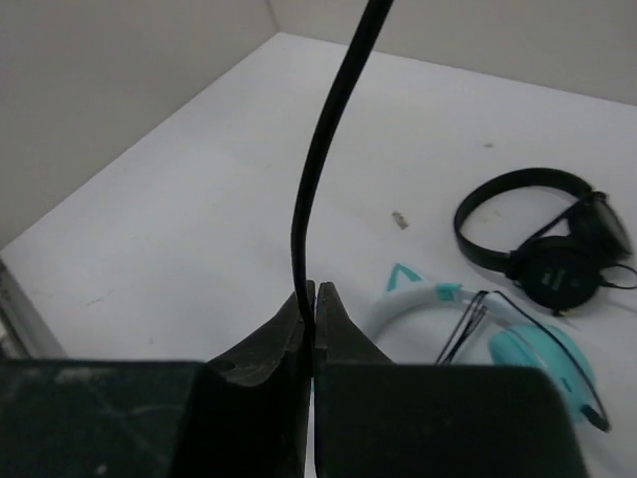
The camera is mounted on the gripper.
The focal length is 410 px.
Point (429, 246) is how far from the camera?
It's roughly 18.7in from the lens.
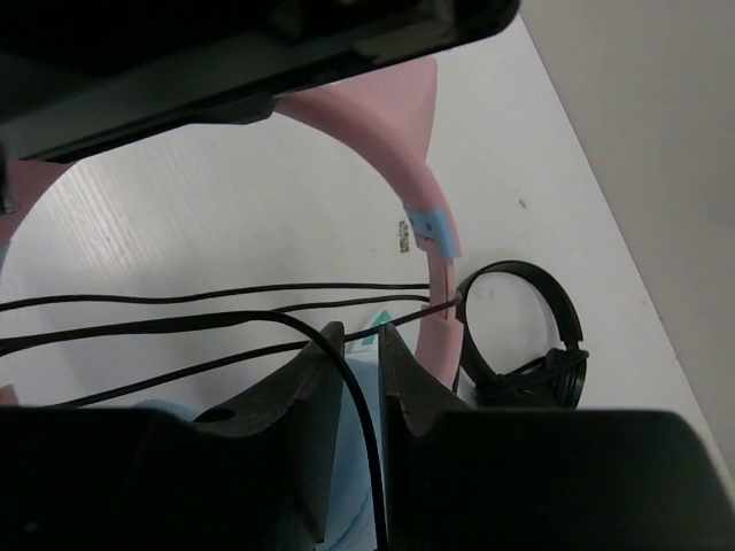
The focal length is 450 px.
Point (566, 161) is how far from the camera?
It's roughly 21.8in from the lens.
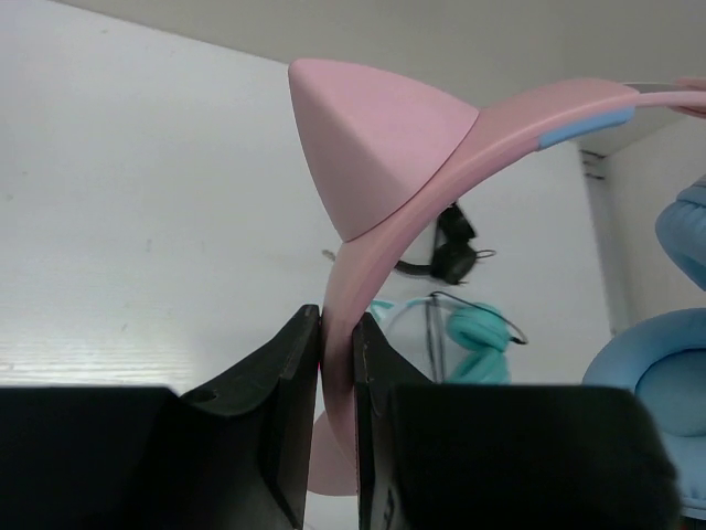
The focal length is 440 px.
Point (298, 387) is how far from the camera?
It's roughly 3.3in from the lens.
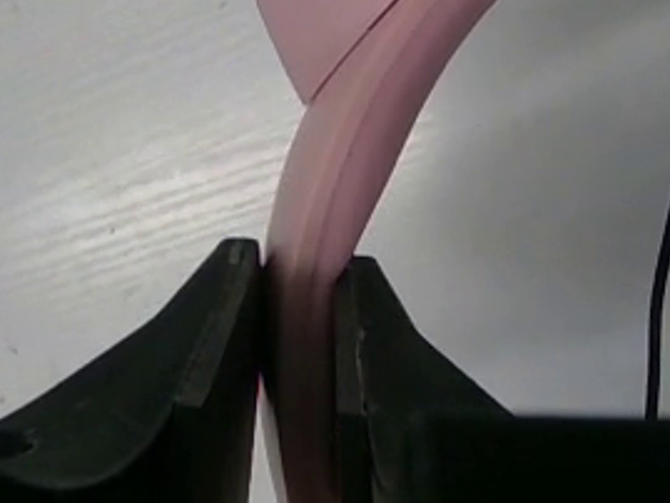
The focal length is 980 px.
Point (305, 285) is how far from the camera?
It's roughly 5.1in from the lens.
